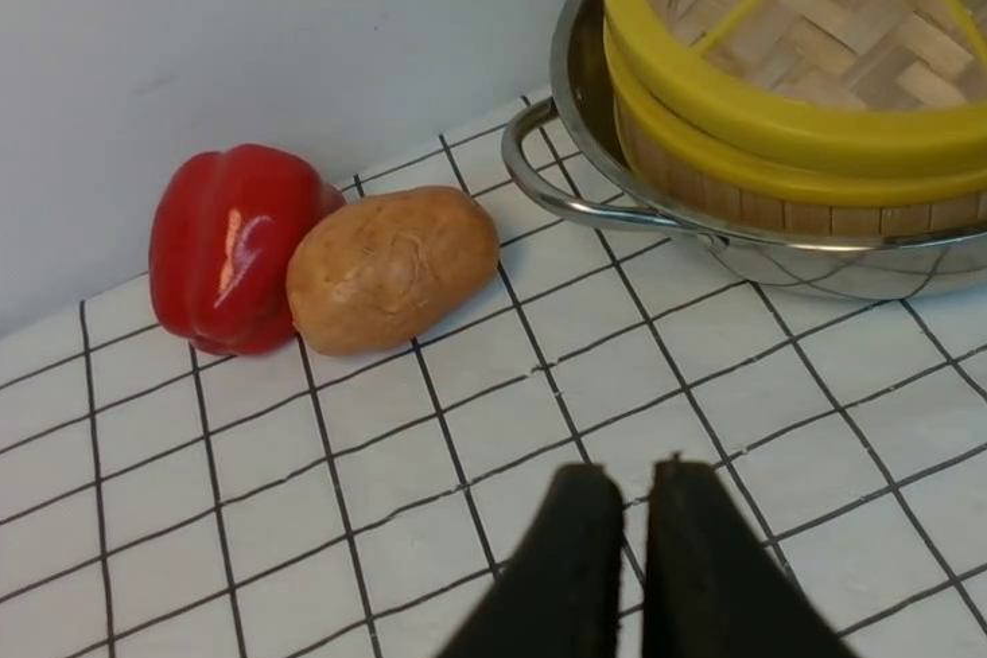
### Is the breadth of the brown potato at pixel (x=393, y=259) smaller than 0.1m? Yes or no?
yes

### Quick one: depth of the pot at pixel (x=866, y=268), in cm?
About 45cm.

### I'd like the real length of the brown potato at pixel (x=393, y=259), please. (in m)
It's 0.09m long.

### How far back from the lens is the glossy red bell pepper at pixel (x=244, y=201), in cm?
About 50cm.

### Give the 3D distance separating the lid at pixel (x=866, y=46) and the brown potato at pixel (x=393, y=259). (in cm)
Looks like 20cm.

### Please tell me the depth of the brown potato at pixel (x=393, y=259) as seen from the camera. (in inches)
I'd say 19in.

